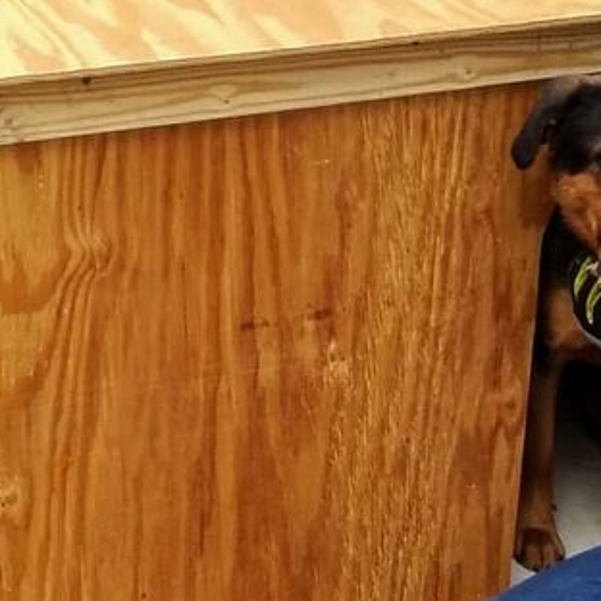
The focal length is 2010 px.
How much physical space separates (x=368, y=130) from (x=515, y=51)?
0.94 ft

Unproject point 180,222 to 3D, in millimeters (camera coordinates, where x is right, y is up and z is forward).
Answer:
(-198, 128, 3301)

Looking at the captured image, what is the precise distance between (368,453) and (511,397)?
0.99 ft

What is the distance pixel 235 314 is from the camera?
3424 mm

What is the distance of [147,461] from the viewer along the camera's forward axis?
11.4 ft

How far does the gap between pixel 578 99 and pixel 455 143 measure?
24 cm

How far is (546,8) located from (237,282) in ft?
2.29

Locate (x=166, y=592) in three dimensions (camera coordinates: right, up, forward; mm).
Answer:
(-241, -525, 3615)

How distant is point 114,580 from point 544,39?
121cm

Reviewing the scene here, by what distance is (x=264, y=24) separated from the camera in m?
3.22

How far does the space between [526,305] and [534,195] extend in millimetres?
224

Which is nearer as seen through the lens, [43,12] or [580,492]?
[43,12]

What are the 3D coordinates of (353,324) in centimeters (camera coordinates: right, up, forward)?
(9, -4, 353)

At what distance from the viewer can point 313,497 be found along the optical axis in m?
3.66

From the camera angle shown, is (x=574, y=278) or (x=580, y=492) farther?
(x=580, y=492)

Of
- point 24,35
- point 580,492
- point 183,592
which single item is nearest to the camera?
point 24,35

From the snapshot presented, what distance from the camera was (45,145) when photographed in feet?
10.3

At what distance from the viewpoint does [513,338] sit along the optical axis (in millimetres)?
3695

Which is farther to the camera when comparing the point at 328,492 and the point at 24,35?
the point at 328,492

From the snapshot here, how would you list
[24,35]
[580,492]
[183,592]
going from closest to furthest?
[24,35] → [183,592] → [580,492]

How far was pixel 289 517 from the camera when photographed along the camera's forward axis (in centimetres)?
366

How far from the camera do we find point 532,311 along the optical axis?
3.68 metres

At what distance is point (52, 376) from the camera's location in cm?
331
